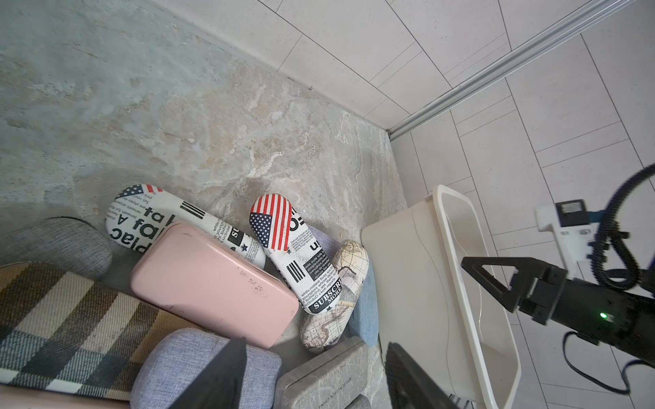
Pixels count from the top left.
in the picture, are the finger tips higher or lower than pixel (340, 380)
Higher.
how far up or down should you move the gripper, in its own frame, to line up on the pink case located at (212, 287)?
6.9 cm down.
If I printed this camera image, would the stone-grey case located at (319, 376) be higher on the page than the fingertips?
No.
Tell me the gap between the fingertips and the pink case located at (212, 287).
16.0 cm.
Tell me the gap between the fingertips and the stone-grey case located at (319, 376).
20.6 cm.
